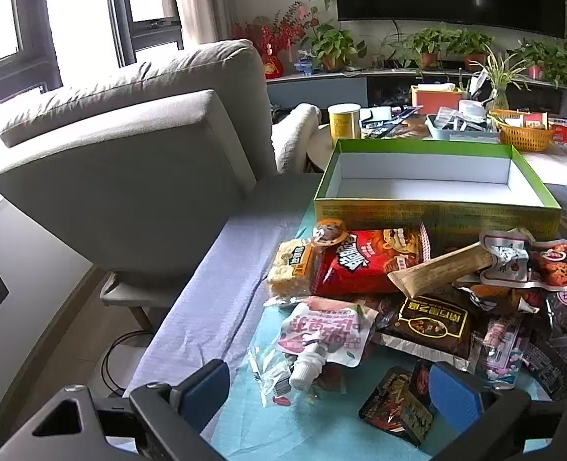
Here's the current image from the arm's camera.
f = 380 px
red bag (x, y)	(367,259)
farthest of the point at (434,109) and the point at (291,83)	the point at (291,83)
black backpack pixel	no black backpack in view
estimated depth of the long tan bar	12 inches
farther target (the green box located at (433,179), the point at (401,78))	the point at (401,78)
